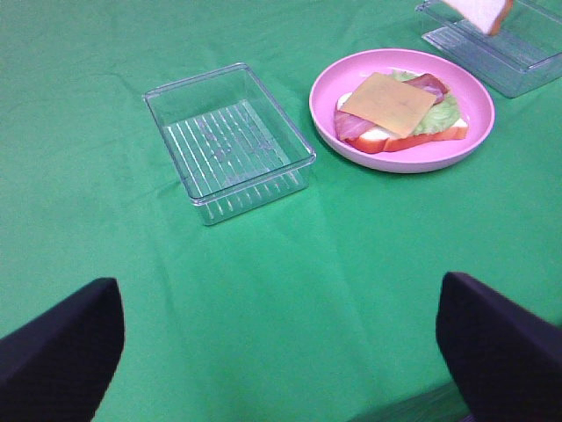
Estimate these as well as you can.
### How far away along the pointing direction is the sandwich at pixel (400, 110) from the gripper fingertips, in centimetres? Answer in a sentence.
Counting only the direction the gripper points, the sandwich at pixel (400, 110) is ahead of the jaw tips by 39.8 cm.

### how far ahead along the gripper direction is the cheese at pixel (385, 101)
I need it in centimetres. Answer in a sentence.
In the pointing direction, the distance still to close between the jaws and the cheese at pixel (385, 101) is 41.1 cm.

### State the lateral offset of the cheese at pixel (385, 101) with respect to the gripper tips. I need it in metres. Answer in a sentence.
In the left-right direction, the cheese at pixel (385, 101) is displaced from the claw by 0.130 m right.

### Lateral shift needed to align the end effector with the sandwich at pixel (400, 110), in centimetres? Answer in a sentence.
Lining my fingers up with the sandwich at pixel (400, 110) takes a sideways move of 14.6 cm right.

